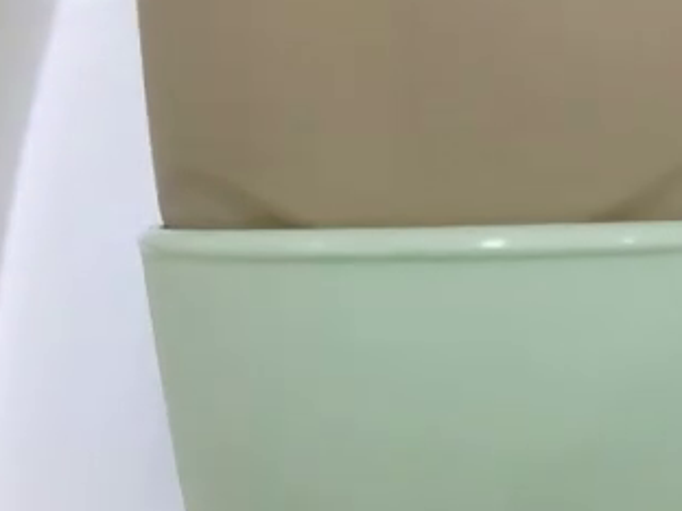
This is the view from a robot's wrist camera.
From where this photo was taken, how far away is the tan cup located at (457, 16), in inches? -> 2.4 inches
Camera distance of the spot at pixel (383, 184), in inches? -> 2.5 inches
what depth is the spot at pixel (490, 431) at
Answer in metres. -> 0.064 metres
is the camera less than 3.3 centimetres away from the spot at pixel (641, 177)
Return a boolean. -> False
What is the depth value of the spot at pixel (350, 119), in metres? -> 0.064 metres
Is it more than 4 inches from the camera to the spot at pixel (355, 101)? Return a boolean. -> False
